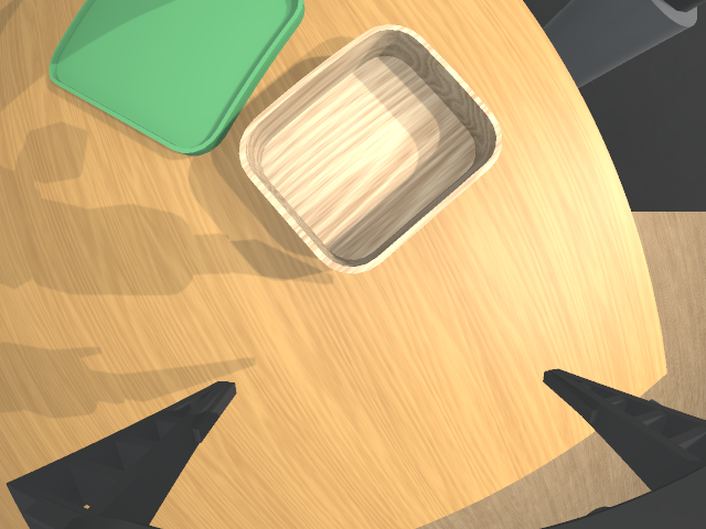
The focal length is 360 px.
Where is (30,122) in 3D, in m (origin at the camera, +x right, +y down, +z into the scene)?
(-0.258, -0.113, 0.194)

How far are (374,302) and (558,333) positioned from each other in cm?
12.6

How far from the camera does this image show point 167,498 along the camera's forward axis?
0.750ft

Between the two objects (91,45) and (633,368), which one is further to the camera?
(633,368)

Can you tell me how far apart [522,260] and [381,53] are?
0.491 ft

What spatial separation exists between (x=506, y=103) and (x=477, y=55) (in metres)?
0.035

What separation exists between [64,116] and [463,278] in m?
0.303

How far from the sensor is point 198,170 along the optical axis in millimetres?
200

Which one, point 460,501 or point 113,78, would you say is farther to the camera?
point 460,501

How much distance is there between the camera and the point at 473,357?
21.3 cm

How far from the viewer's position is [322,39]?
0.628 feet

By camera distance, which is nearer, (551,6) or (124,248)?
(124,248)

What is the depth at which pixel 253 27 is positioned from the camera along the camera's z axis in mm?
187

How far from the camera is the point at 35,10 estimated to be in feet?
0.593

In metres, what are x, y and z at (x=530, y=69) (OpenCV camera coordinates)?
(0.114, -0.126, 0.193)

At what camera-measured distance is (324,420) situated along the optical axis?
21.8 cm

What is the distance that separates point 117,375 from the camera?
21.6 cm
